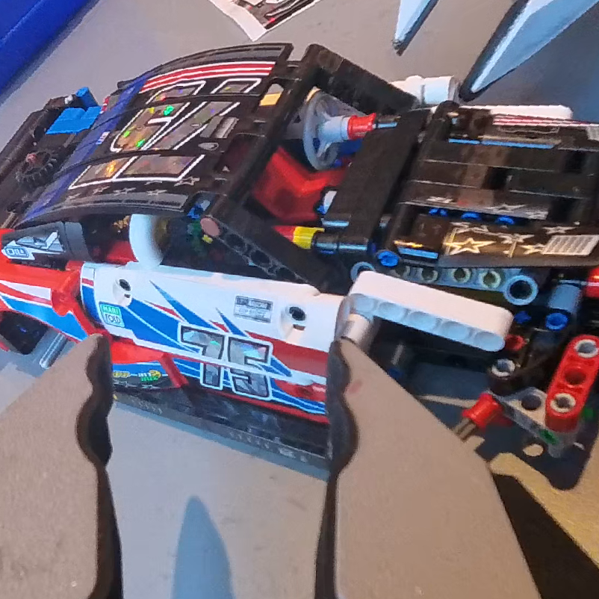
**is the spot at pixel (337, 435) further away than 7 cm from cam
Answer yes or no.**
yes

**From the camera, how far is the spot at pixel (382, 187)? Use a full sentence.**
The distance from the camera to the spot at pixel (382, 187) comes out to 17.5 cm.

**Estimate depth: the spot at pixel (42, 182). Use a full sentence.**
The scene depth at the spot at pixel (42, 182) is 24.0 cm.

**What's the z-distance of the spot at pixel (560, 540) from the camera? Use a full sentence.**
The camera is separated from the spot at pixel (560, 540) by 8.2 cm.

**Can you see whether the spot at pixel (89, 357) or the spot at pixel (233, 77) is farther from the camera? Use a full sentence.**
Measured from the camera, the farther of the spot at pixel (89, 357) and the spot at pixel (233, 77) is the spot at pixel (233, 77).

